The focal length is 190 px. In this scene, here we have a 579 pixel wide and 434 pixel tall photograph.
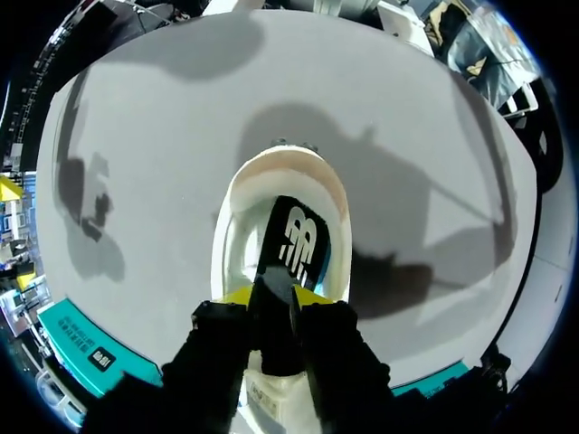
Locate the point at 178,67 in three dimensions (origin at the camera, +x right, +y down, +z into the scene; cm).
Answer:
(-13.4, -19.2, 16.2)

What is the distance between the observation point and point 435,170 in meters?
0.172

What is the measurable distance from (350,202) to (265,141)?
0.102 m

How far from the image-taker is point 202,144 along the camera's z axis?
176mm

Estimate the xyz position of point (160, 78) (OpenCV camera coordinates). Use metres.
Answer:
(-0.162, -0.183, 0.163)

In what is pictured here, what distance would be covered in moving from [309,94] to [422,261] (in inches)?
9.21

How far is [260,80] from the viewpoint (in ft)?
0.544

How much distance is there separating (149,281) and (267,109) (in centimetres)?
25.2

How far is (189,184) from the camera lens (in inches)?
7.13

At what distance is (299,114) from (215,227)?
0.465ft

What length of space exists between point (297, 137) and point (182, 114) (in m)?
0.133

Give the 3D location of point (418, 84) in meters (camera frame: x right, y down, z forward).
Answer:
(0.178, -0.174, 0.157)

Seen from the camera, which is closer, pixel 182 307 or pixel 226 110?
pixel 226 110

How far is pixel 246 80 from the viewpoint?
6.52 inches

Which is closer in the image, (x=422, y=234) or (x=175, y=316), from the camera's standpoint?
(x=422, y=234)

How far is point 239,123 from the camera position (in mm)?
172

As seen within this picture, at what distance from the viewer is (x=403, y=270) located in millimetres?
188

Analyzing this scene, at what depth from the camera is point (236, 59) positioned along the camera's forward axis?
0.161 metres

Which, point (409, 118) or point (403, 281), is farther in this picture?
point (403, 281)

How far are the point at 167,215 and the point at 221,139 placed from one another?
0.332ft

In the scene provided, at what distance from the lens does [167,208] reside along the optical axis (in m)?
0.184
